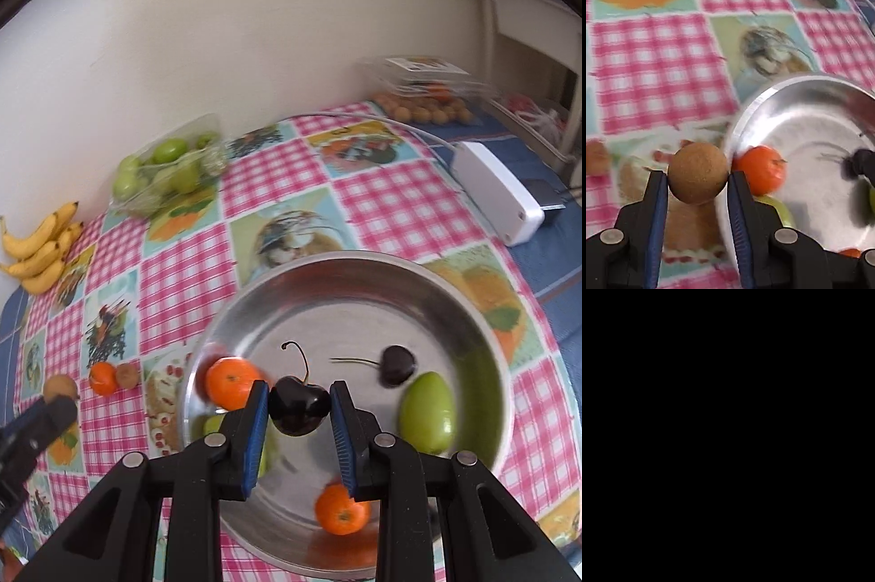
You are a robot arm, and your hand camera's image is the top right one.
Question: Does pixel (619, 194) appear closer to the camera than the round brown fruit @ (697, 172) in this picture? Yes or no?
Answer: no

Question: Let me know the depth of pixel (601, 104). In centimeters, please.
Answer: Roughly 24.1 centimeters.

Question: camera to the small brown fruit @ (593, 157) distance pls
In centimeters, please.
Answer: Maybe 20.5 centimeters.

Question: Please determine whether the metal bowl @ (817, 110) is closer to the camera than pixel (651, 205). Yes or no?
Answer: no

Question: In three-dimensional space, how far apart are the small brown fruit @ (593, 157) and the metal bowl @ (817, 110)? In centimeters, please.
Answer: Looks like 21.7 centimeters.

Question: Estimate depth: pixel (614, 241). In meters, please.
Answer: Looks like 0.073 meters.

